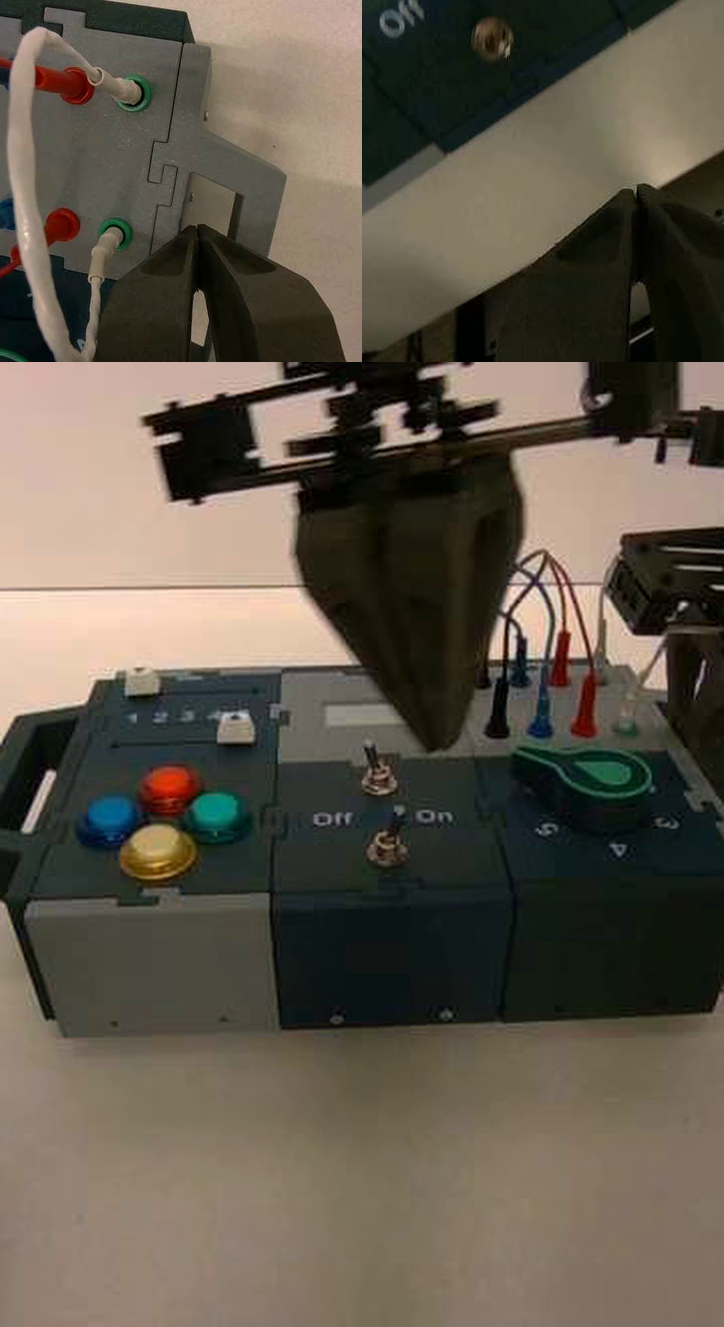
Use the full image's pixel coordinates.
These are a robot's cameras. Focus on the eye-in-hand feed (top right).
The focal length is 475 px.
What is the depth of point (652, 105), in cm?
32.4
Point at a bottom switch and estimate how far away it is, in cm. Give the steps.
Pixel: (492, 39)
Opposite edges: (492, 16), (492, 61)
Apparent size = 61 - 16 = 45 px
True size ≈ 1.8 cm
Depth = focal length · true size / apparent size = 475 · 1.8 / 45 = 19.0 cm
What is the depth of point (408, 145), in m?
0.208
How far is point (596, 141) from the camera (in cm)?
32.6
